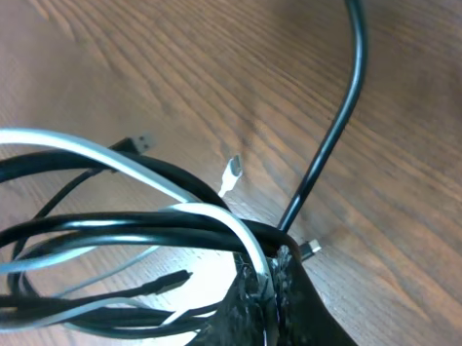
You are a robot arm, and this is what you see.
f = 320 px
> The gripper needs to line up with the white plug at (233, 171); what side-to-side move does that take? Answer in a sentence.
Laterally, the white plug at (233, 171) lies away from the gripper tips by 1.1 inches left.
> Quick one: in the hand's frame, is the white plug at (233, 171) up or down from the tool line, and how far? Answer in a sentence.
In gripper coordinates, the vertical correction needed to align with the white plug at (233, 171) is 1.8 inches down.
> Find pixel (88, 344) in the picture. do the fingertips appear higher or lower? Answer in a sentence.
In the picture, the fingertips appear higher than pixel (88, 344).
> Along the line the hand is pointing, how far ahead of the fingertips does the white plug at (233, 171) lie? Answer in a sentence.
Depth-wise, along the approach, the white plug at (233, 171) lies in front of the fingers by 7.1 inches.
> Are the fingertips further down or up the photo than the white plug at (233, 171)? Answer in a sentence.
In the photo, the fingertips appear further down.
